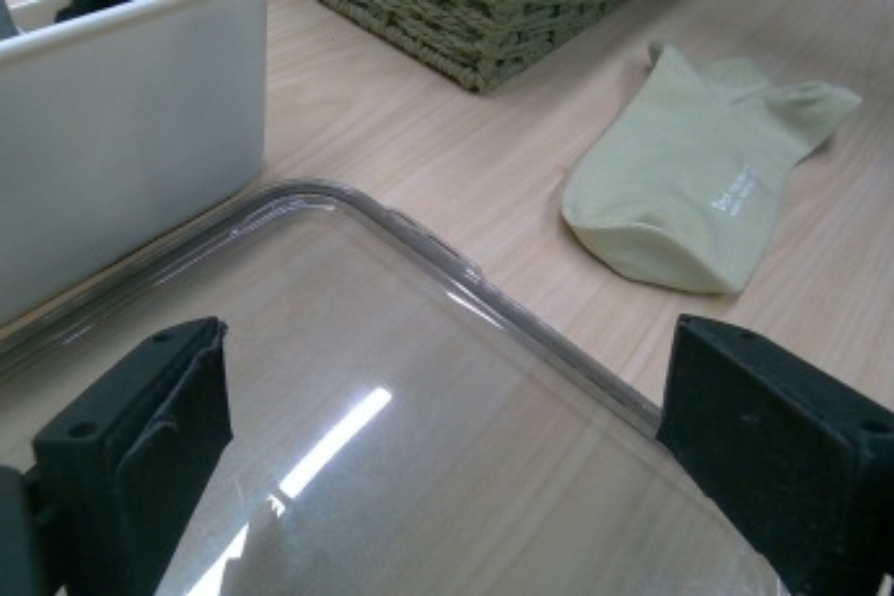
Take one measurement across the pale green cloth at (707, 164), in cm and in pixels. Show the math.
True size ≈ 7.7 cm
Endpoints: (623, 112), (779, 209)
Apparent size = √((779 - 623)² + (209 - 112)²) = 184 px
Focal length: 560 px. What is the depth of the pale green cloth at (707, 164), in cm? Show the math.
Distance from the camera = focal length × true size / apparent size = 560 × 7.7 / 184 = 23.4 cm
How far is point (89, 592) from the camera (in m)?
0.07
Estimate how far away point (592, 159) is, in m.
0.23
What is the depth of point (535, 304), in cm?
18.7
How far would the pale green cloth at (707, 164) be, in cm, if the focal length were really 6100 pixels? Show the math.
Distance from the camera = focal length × true size / apparent size = 6100 × 7.7 / 184 = 255.3 cm
